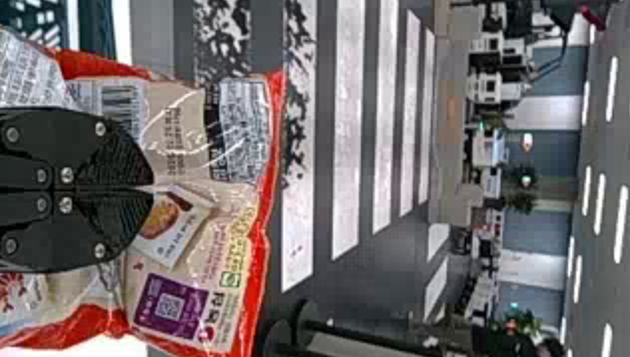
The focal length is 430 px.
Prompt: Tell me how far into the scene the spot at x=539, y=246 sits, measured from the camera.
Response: around 1325 cm

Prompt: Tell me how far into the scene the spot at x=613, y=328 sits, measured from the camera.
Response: around 703 cm

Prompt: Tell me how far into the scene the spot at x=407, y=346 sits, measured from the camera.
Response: around 254 cm

